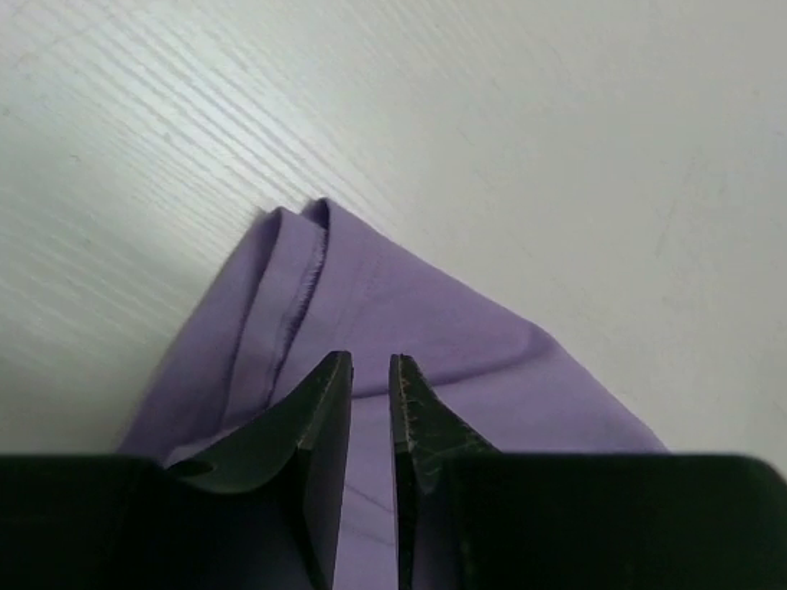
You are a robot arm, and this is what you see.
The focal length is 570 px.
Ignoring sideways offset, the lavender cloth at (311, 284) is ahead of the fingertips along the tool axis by 3.9 cm.
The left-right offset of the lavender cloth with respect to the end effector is 2.0 cm to the left.
